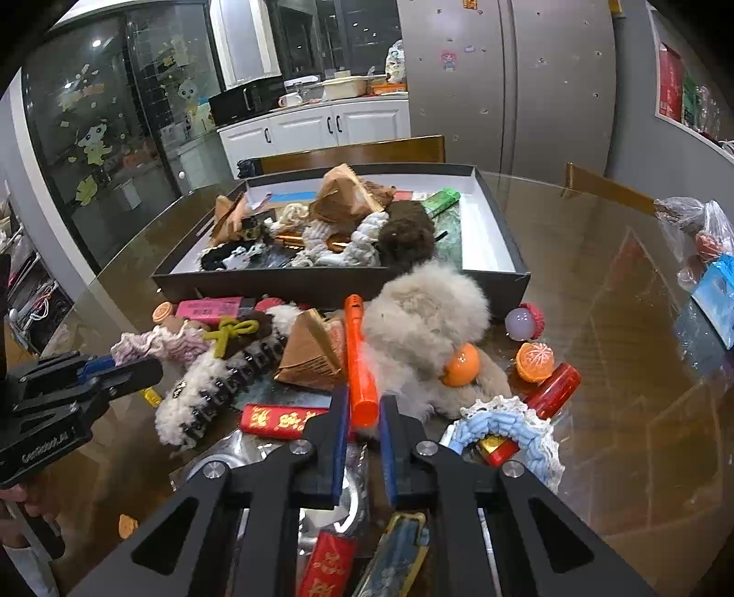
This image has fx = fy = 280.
Input: Are the camera and the spot at (293, 137) separated by more than 90 cm?
Output: yes
Input: Which object has the greater depth, the spot at (199, 124) or the orange tube at (360, 363)?
Output: spot at (199, 124)
Input: the beige fluffy toy at (427, 321) or the spot at (310, 171) nearer to camera
Output: beige fluffy toy at (427, 321)
Input: If I drew a straight line from the beige fluffy toy at (427, 321) to the orange tube at (360, 363), how long would it be? [centimeters] Number only.
Output: 3.4
Input: Is the spot at (418, 349) in excess of 8.3 cm from the lens?
Output: yes
